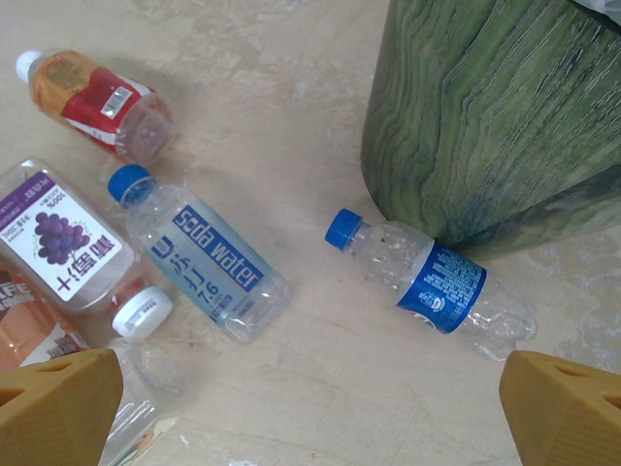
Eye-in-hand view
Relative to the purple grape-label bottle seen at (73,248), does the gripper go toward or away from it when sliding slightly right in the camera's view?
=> away from
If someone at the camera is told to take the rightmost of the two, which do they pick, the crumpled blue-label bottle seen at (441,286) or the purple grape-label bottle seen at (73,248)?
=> the crumpled blue-label bottle
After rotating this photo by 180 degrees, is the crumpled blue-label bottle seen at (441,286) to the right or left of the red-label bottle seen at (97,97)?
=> left
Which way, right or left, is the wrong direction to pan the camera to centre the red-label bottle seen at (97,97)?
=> right
